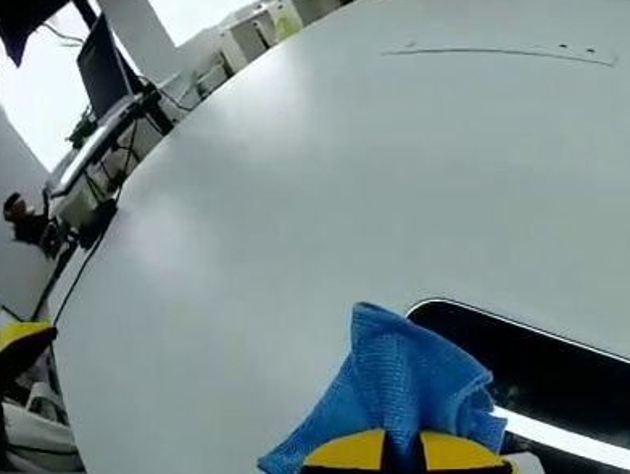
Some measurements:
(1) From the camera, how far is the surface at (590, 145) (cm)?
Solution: 17.3
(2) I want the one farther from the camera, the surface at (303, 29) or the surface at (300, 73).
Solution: surface at (303, 29)
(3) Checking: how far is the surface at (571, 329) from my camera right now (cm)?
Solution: 11.3
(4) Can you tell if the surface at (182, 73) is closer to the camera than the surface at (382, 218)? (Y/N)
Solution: N.
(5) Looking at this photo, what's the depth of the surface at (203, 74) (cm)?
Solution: 436.6
